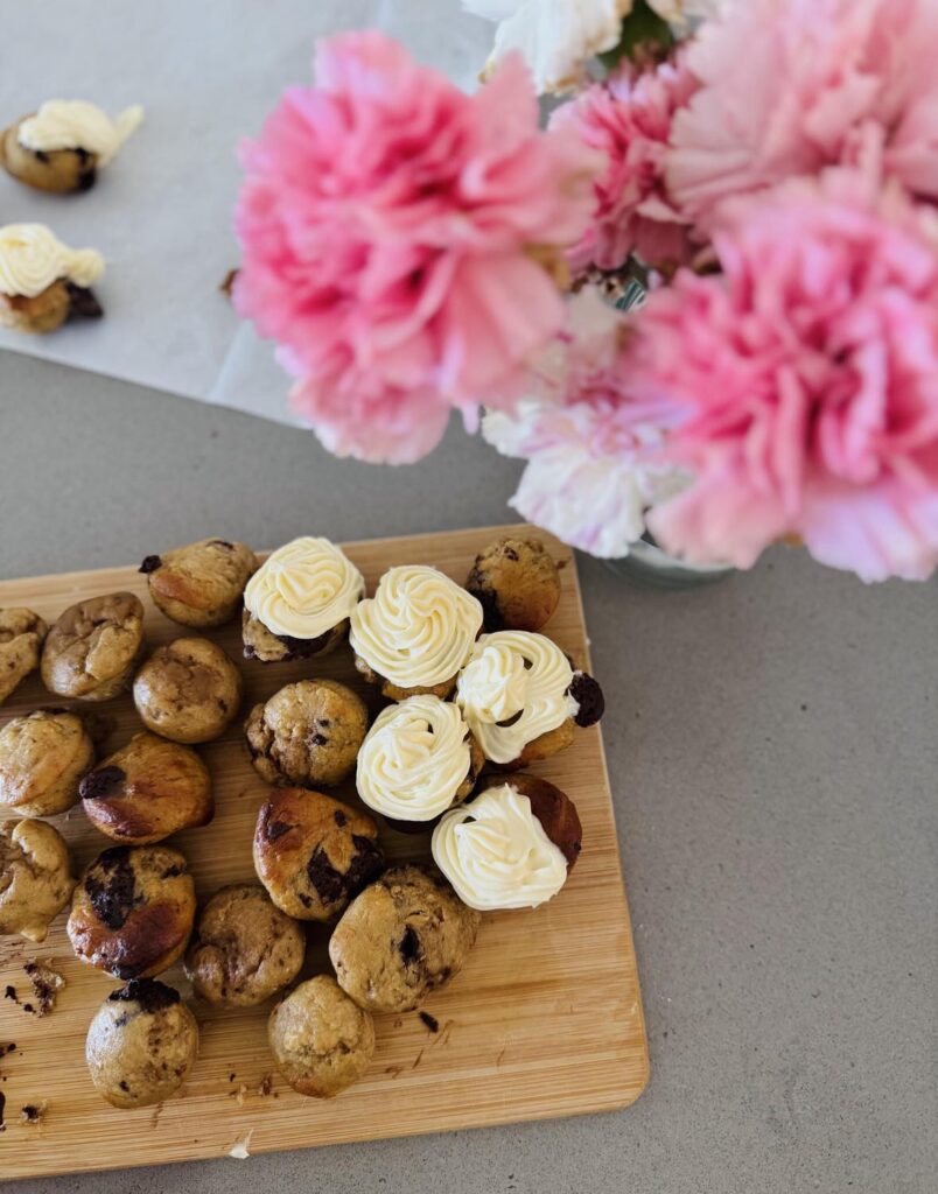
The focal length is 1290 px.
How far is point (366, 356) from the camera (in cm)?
25.2
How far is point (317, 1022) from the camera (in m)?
0.386
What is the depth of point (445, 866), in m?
0.398
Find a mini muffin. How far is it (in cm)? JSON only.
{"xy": [401, 940], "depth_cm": 38.9}
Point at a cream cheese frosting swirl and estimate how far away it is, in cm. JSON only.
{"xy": [513, 692], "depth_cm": 39.3}
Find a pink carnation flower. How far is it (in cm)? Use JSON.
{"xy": [403, 240], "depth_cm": 24.9}
